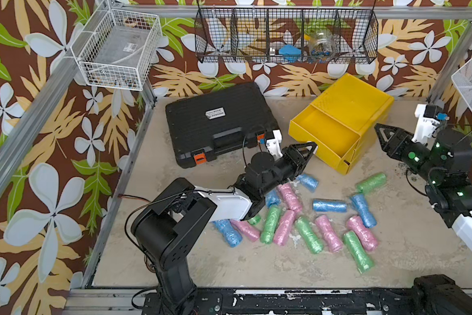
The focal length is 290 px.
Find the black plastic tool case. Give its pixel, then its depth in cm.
(204, 127), 105.7 cm
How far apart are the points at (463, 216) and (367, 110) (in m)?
0.438
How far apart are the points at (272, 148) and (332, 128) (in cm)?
22.3
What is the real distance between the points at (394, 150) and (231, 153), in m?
0.583
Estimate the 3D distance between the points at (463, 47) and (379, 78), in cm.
30.4
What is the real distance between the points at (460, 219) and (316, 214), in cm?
45.9
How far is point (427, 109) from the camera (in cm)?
66.2
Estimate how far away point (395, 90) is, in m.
1.244
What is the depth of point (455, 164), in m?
0.544
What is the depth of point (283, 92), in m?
1.263
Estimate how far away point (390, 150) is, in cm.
66.5
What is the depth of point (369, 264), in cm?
81.2
